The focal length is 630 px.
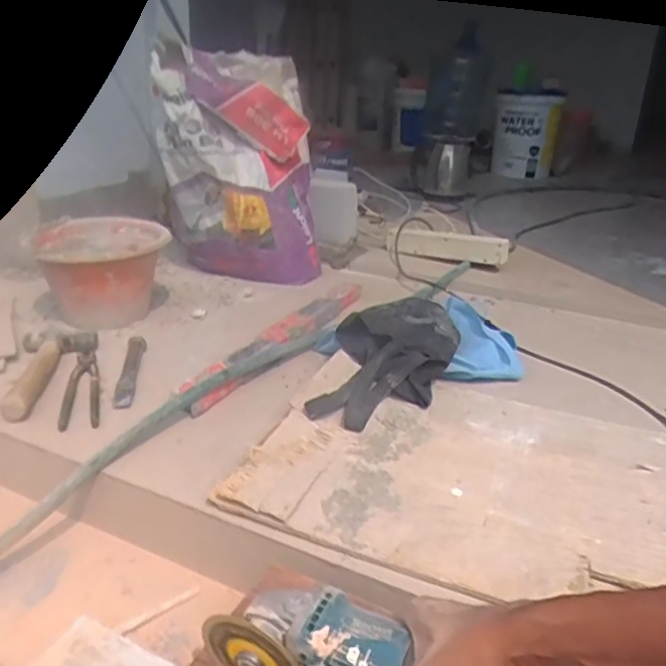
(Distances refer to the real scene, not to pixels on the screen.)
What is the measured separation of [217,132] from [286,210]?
0.219 m

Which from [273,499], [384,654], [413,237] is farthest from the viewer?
[413,237]

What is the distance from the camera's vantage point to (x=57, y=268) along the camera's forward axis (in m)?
1.094

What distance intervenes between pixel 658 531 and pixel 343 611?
38.9 cm

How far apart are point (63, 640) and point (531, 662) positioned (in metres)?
0.418

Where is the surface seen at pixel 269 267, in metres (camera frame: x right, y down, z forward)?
(-0.145, -0.150, 1.425)

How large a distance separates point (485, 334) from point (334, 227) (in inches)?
23.48

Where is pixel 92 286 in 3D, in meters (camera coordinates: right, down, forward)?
(-0.436, -0.085, 1.133)

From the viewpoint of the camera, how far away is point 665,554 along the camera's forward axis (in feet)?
2.159

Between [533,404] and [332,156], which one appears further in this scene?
[332,156]

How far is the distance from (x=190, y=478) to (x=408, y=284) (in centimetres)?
81.5

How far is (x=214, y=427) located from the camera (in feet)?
2.855

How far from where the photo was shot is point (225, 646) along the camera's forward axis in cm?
53.4

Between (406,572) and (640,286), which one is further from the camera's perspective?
(640,286)

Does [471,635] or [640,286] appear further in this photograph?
[640,286]

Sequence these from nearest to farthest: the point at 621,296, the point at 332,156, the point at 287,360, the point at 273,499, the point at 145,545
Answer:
the point at 273,499 < the point at 145,545 < the point at 287,360 < the point at 621,296 < the point at 332,156

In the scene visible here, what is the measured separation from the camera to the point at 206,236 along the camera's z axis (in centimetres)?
142.4

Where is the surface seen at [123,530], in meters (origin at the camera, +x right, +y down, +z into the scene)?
(-0.264, 0.249, 0.789)

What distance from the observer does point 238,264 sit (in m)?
1.440

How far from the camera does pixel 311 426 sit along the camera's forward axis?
826 millimetres

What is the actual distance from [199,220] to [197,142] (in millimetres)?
175

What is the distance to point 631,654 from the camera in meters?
0.407

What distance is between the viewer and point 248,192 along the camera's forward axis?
1.356 meters
